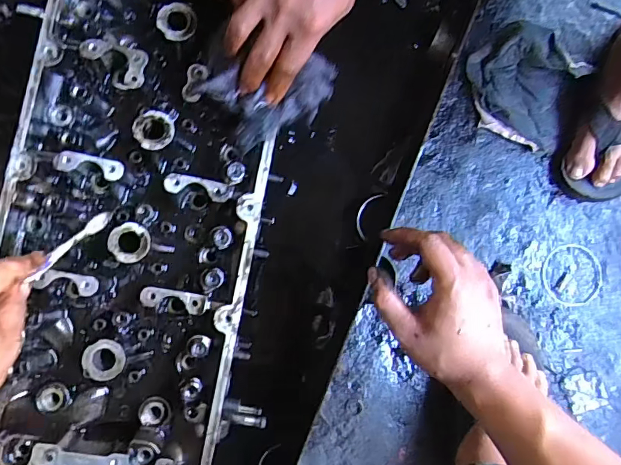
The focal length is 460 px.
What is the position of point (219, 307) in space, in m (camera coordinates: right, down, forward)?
(-0.084, 0.069, 0.427)

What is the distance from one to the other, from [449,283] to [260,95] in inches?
9.16

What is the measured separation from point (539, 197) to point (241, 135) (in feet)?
1.258

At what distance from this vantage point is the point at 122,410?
45.3 cm

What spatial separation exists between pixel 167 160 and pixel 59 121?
0.343 feet

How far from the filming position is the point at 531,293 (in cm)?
57.1

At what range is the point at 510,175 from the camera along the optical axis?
578 mm

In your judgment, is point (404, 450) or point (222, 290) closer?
point (222, 290)

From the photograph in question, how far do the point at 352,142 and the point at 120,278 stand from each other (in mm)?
307

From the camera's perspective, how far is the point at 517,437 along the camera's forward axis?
0.323 meters

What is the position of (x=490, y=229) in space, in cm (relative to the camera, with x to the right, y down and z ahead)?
(22.2, -0.4, 57.4)

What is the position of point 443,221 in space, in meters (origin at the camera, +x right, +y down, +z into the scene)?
(0.163, -0.014, 0.568)

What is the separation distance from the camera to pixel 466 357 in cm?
35.4

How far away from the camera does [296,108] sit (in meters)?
0.429

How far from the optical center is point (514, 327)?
1.808 ft

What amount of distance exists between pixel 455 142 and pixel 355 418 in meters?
0.359

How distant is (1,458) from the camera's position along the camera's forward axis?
1.295 ft

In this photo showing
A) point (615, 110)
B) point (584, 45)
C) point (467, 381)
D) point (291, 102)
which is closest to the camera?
point (467, 381)

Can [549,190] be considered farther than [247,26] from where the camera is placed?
Yes

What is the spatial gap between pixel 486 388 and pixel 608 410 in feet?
1.125

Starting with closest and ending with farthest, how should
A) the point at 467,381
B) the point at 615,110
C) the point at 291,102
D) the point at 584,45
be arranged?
the point at 467,381 < the point at 291,102 < the point at 615,110 < the point at 584,45

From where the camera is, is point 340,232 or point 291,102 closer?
point 291,102

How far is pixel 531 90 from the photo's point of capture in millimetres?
577
